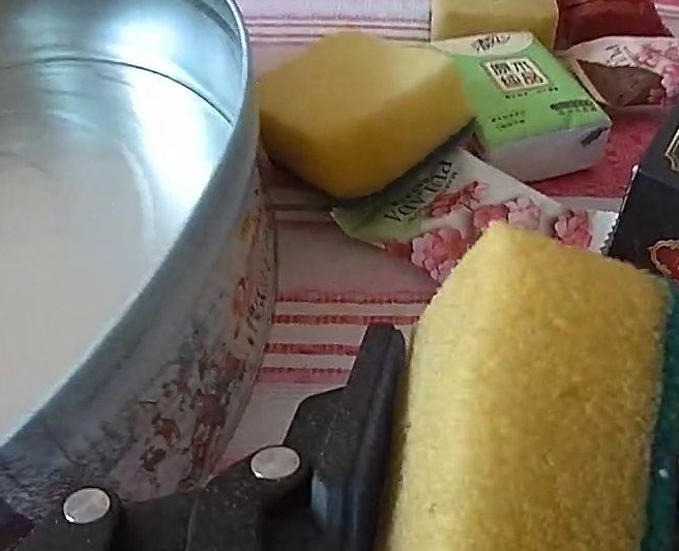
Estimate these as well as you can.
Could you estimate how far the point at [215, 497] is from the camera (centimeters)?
7.9
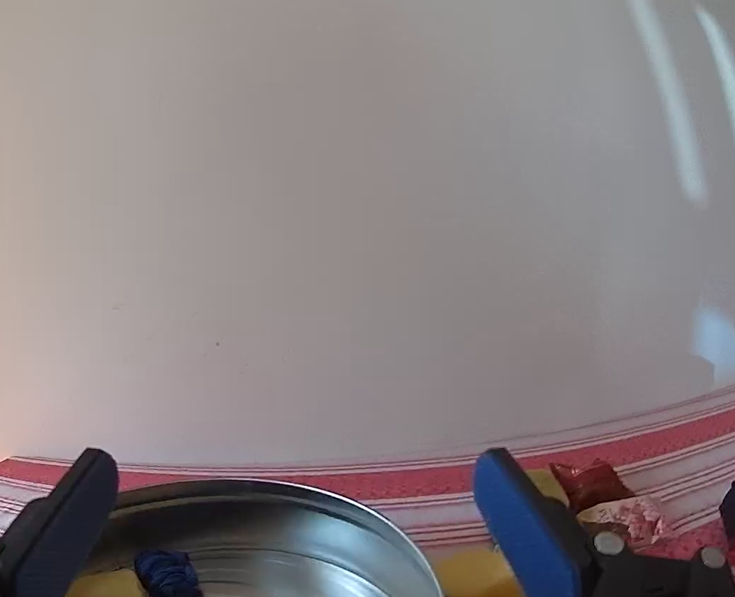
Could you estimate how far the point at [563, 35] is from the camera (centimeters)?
39.9
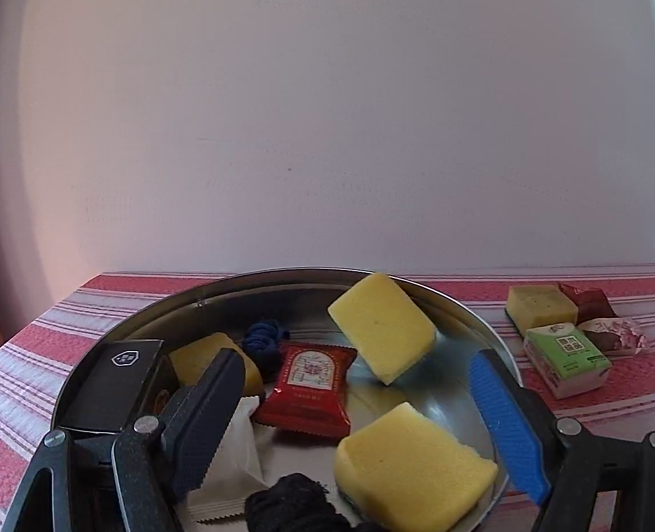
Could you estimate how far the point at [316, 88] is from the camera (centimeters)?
38.5
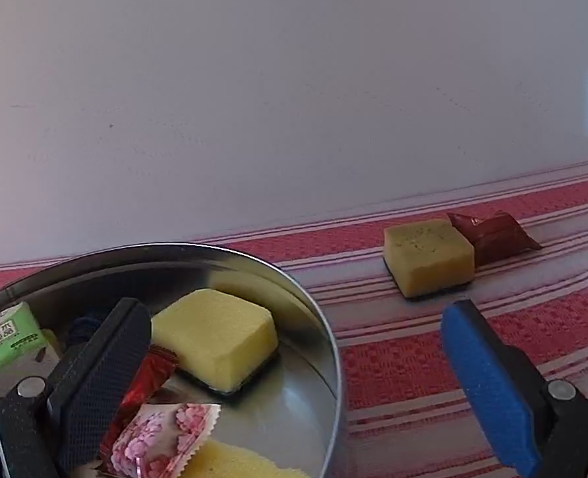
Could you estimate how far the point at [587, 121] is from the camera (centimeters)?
41.6
